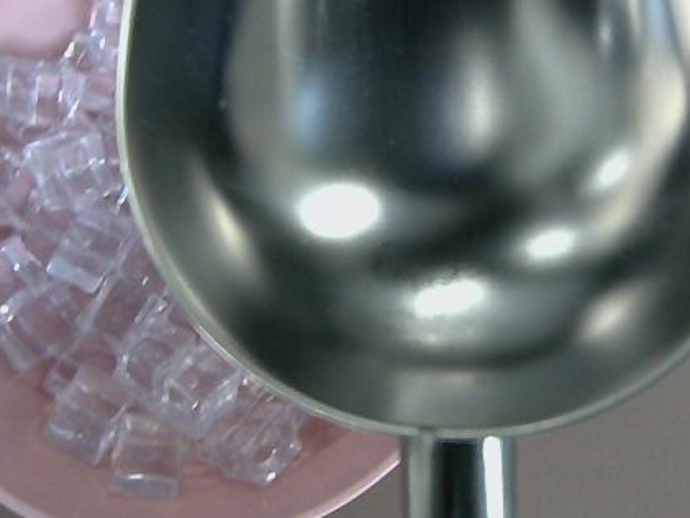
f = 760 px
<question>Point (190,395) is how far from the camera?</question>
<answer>30.1 centimetres</answer>
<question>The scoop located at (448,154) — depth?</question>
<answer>12.4 centimetres</answer>
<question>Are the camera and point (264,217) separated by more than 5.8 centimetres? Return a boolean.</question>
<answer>true</answer>
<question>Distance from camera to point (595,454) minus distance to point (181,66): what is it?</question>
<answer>22.2 centimetres</answer>
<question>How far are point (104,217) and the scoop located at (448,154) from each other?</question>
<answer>22.0 centimetres</answer>
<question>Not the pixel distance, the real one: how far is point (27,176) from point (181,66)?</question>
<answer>21.6 centimetres</answer>
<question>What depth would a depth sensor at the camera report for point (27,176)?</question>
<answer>30.8 centimetres</answer>
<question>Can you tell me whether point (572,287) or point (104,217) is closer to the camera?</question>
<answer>point (572,287)</answer>
